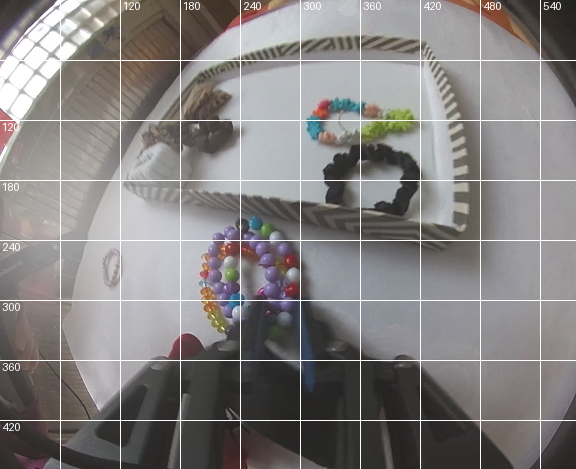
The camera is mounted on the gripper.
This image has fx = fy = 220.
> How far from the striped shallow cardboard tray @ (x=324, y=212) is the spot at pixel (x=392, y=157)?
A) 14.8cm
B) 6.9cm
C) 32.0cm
B)
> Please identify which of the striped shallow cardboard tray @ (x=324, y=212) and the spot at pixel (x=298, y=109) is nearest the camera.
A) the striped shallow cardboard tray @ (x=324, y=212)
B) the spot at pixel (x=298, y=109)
A)
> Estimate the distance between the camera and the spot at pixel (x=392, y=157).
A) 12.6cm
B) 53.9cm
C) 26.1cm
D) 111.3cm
A)
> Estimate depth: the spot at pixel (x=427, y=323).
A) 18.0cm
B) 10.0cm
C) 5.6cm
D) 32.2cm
B)
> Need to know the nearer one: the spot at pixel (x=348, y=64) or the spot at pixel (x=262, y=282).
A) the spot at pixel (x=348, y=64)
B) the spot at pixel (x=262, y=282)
B)
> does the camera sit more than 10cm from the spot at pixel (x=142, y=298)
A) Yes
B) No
A)
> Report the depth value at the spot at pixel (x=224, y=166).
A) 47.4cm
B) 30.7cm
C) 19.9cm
C)
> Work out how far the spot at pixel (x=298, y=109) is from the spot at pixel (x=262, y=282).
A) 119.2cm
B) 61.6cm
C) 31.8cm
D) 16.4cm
D)
